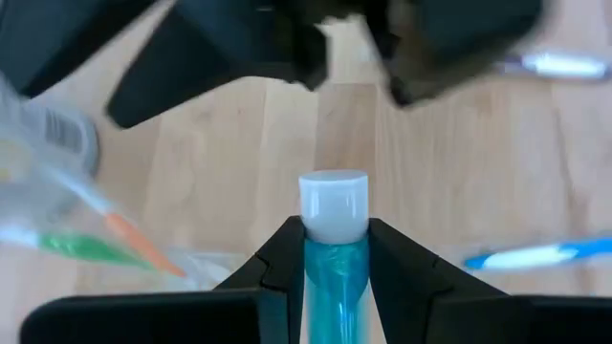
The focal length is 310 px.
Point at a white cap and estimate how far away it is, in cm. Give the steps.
Location: (332, 189)
Endpoints: (301, 208), (367, 206)
Apparent size = √((367 - 301)² + (208 - 206)²) = 66 px
Real size ≈ 2.1 cm
Distance = focal length × real size / apparent size = 310 × 2.1 / 66 = 9.9 cm
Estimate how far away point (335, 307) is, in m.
0.093
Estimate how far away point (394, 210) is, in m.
0.234
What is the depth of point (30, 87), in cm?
8.0
